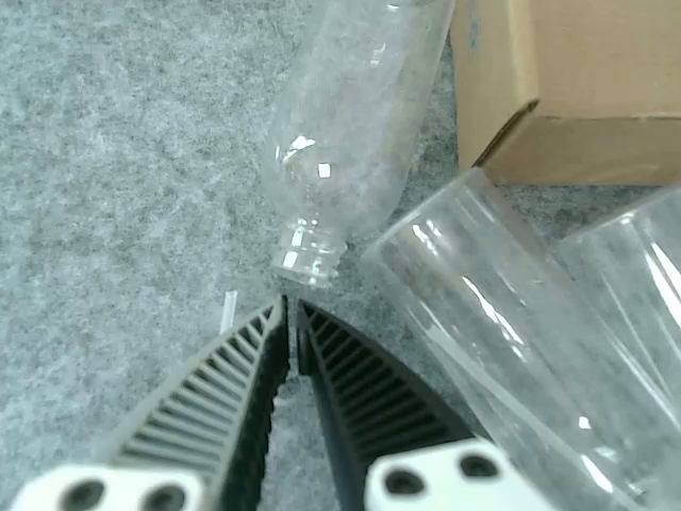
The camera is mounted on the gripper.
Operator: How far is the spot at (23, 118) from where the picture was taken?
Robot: 17.2 centimetres
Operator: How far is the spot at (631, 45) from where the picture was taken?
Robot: 18.2 centimetres
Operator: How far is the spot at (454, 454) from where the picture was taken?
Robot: 7.8 centimetres
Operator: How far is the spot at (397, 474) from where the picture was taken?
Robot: 7.5 centimetres
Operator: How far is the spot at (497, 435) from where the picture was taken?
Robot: 14.0 centimetres
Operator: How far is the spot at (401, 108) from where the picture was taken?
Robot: 16.7 centimetres
